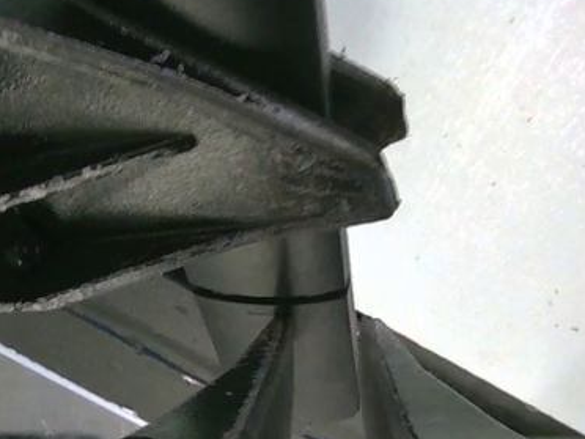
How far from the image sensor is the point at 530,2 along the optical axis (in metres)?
0.236

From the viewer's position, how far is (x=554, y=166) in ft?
0.867

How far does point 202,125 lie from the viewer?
0.099m

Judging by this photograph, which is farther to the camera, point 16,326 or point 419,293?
point 16,326

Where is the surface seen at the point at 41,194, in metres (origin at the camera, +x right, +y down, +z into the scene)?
(-0.043, -0.004, 0.107)

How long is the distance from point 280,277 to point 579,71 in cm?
17.7

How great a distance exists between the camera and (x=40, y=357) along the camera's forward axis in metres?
0.403

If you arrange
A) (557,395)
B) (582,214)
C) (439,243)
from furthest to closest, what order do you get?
(557,395) → (439,243) → (582,214)

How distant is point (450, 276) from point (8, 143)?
238 millimetres

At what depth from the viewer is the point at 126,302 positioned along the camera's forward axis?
0.363 meters

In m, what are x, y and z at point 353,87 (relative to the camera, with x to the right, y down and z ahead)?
(0.011, -0.023, 0.109)

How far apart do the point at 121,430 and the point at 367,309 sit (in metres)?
0.208

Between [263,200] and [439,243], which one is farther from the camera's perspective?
[439,243]

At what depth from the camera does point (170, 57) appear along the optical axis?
0.094 metres

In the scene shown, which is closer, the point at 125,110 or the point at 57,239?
the point at 125,110

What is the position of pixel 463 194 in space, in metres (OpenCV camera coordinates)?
(0.079, -0.012, 0.281)

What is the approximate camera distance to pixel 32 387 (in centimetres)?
42.4

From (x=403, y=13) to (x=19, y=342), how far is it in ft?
1.026

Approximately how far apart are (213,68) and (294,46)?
0.013 metres

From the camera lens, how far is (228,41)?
0.098 meters

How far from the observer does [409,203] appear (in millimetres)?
290

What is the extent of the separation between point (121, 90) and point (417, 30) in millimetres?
184

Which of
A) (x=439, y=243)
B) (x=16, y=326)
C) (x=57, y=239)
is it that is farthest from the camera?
(x=16, y=326)
